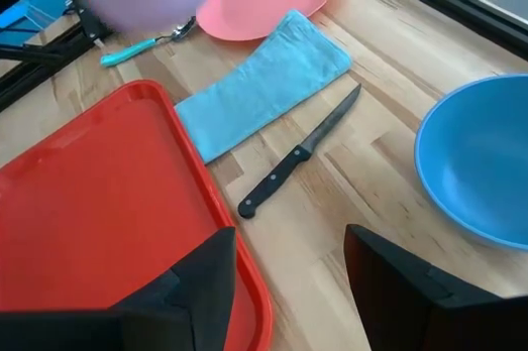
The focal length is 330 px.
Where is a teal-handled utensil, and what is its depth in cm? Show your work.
Location: (112, 60)
Opposite edges: (101, 64), (194, 25)
Size in pixels = sqrt((194 - 101)^2 + (64 - 25)^2) = 101 px
True size: about 18.1 cm
Distance from the camera = focal length * true size / size in pixels = 330 * 18.1 / 101 = 59.1 cm
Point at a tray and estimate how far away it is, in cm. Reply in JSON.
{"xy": [94, 211], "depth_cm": 44.5}
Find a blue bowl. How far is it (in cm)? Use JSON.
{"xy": [496, 150], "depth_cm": 30.4}
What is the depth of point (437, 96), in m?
0.361
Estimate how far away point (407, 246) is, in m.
0.306
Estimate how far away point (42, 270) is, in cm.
42.7
